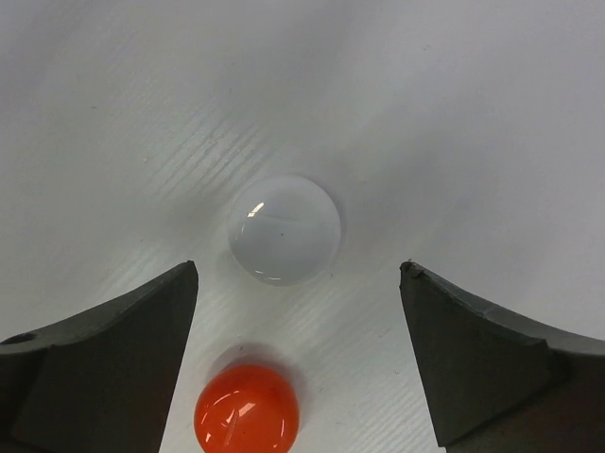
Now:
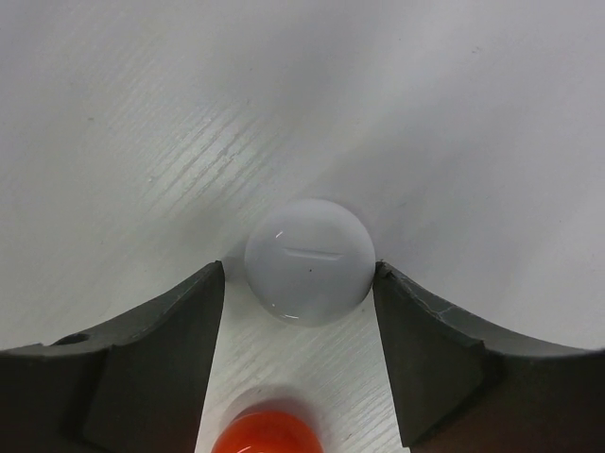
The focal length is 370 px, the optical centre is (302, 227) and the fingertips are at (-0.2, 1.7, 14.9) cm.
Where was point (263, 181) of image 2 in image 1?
[244, 160]
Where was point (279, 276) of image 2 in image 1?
[254, 238]
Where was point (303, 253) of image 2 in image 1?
[275, 219]
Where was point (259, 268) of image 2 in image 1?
[235, 231]
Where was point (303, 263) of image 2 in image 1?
[276, 228]
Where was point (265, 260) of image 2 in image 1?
[241, 226]
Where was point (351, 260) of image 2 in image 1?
[318, 227]
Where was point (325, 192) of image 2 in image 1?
[299, 171]
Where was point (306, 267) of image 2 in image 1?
[278, 232]
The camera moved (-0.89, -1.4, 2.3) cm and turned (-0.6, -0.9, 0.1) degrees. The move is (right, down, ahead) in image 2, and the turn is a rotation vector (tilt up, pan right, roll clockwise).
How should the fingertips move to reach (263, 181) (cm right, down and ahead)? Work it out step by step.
Same point in image 1: (244, 160)
Lens distortion: small
Without the rotation = (244, 160) rotated by (0.6, 0.9, -0.1) degrees = (250, 156)
Shift in y = 156 − 181 = -25 px
Pixels from centre = 156 − 227 = -71 px
Depth = (focal length × move down − pixels from centre × move ahead) / shift = (370 × (-1.4) − (-71) × 2.3) / (-25) = (-518 − (-163.3)) / (-25) = -354.7 / (-25) = 14.2 cm
Right of the camera = (x − centre x) × depth / focal length = (263 − 302) × 14.2 / 370 = -1.5 cm
Down from the camera = (y − centre y) × depth / focal length = (181 − 227) × 14.2 / 370 = -1.8 cm
From the fingertips = (right, down, depth) − fingertips = (-1.5, -1.8, 14.2) − (-0.2, 1.7, 14.9) = (-1.3, -3.5, -0.7) cm
Is that point where the fingertips would close? no
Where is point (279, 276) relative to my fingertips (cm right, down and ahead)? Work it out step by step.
Same point in image 1: (254, 238)
Lens distortion: small
Without the rotation = (254, 238) rotated by (0.6, 0.9, -0.1) degrees = (260, 234)
Shift in y = 234 − 276 = -42 px
Pixels from centre = 234 − 227 = 7 px
Depth = (focal length × move down − pixels from centre × move ahead) / shift = (370 × (-1.4) − 7 × 2.3) / (-42) = (-518 − 16.1) / (-42) = -534.1 / (-42) = 12.7 cm
Right of the camera = (x − centre x) × depth / focal length = (279 − 302) × 12.7 / 370 = -0.8 cm
Down from the camera = (y − centre y) × depth / focal length = (276 − 227) × 12.7 / 370 = 1.7 cm
From the fingertips = (right, down, depth) − fingertips = (-0.8, 1.7, 12.7) − (-0.2, 1.7, 14.9) = (-0.6, 0.0, -2.2) cm
Is that point where the fingertips would close? maybe
